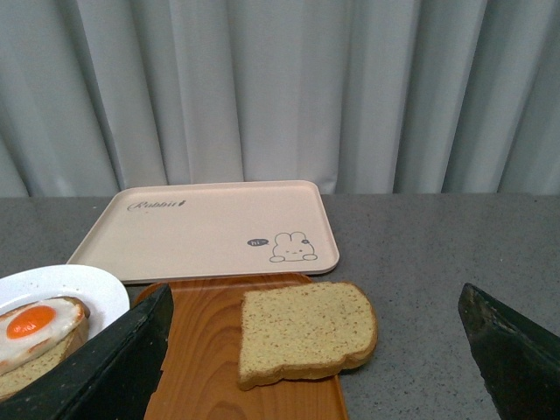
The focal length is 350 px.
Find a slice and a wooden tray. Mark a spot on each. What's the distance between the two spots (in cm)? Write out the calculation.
Slice: pixel (308, 332), depth ≈ 35.4 cm
Wooden tray: pixel (197, 388), depth ≈ 33.2 cm
Offset across the image ≈ 11.8 cm
Depth offset = 35.4 - 33.2 = 2.2 cm
Total distance = √(offset across the image² + depth offset²) = √(11.8² + 2.2²) = 12.0 cm
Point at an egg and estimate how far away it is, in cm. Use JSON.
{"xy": [31, 328], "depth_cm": 34.8}
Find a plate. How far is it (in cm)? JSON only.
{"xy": [92, 284], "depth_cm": 42.8}
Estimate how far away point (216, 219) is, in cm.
59.1
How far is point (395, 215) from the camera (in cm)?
60.1
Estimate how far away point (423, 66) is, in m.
0.583
